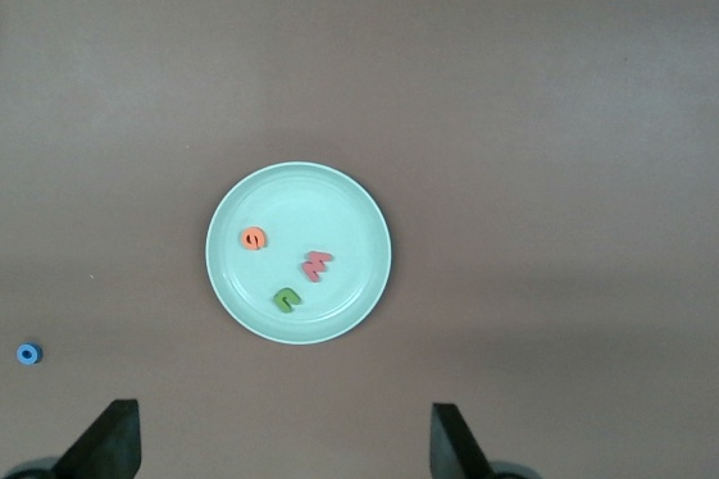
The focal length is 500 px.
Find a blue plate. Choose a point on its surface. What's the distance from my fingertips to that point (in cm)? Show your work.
Where the fingertips would meet: pixel (289, 414), depth ~ 16.4 cm
Blue plate: pixel (309, 206), depth ~ 54.2 cm
Ahead = object depth - fingertip depth = 54.2 - 16.4 = 37.8 cm
Right of the fingertips ~ -0.3 cm
Down from the fingertips ~ -8.9 cm
Total distance = sqrt(ahead**2 + right**2 + down**2) = sqrt(37.8**2 + (-0.3)**2 + (-8.9)**2) = 38.8 cm
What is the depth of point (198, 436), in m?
0.59
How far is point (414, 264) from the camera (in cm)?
55.2
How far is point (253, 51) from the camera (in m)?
0.52
